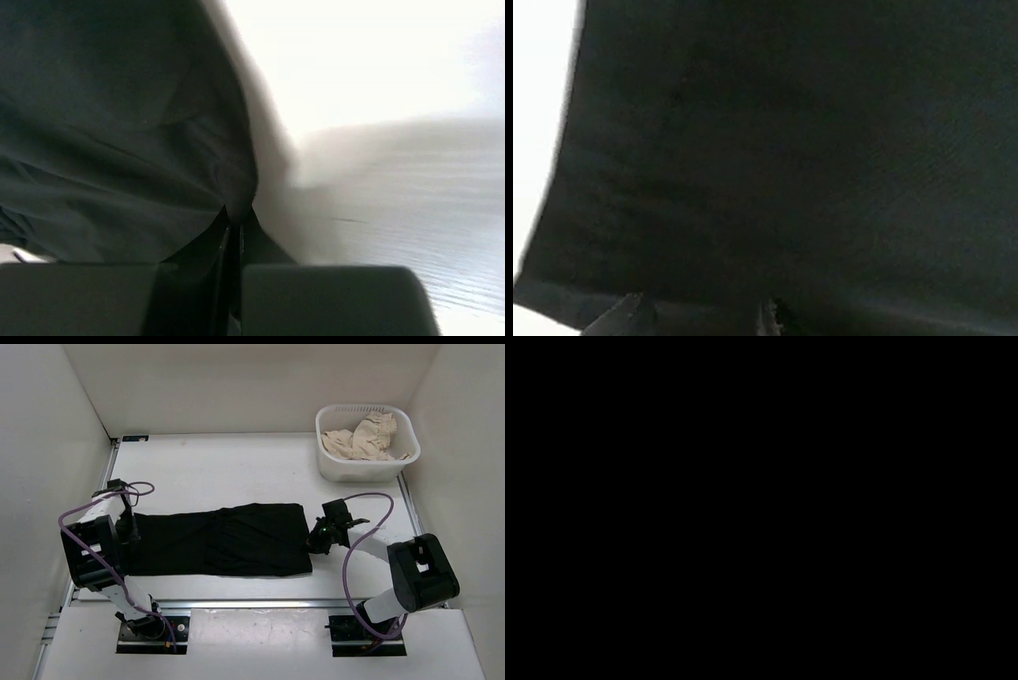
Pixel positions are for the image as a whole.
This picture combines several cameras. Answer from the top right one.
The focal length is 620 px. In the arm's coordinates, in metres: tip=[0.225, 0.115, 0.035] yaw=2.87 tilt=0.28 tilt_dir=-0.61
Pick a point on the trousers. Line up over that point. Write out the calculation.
Trousers: at (893, 94)
Spot straight below the gripper: (717, 270)
Gap right in the picture ≈ 0.034 m
Gap up in the picture ≈ 0.054 m
Picture right, in the arm's axes = (cos(yaw), sin(yaw)) = (cos(2.87), sin(2.87)) = (-0.963, 0.268)
Picture up, in the arm's axes = (-sin(yaw), cos(yaw)) = (-0.268, -0.963)
Move = gap right * picture right + gap up * picture up = 0.034 * (-0.963, 0.268) + 0.054 * (-0.268, -0.963) = (-0.047, -0.043) m
Goal = tip + move = (0.225, 0.115) + (-0.047, -0.043) = (0.178, 0.072) m
Distance to move = sqrt((-0.047)^2 + (-0.043)^2) = 0.064 m
Lined up before the move (within 0.02 m)? 0.064 >= 0.02, so no
